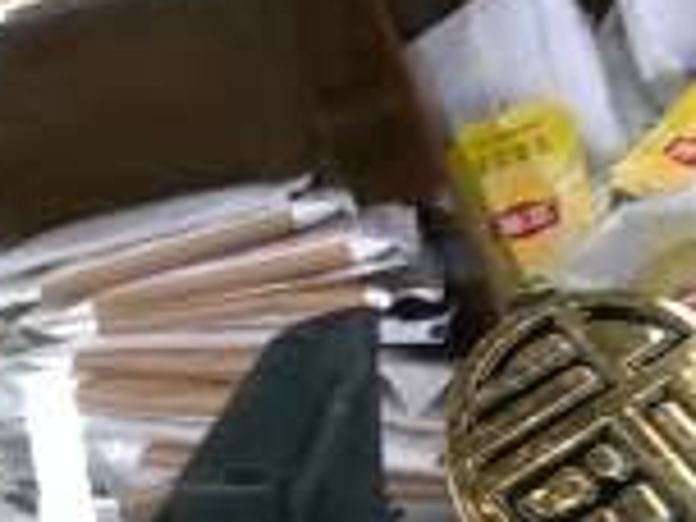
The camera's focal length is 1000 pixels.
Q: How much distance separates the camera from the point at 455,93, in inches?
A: Approx. 7.6in
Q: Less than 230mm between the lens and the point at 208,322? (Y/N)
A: Y
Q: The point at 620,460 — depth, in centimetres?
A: Approx. 9.4cm
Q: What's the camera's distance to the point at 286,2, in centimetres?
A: Approx. 19.9cm
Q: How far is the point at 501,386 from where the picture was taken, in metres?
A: Approx. 0.102m
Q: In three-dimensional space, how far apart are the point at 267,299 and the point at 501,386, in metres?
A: Approx. 0.071m
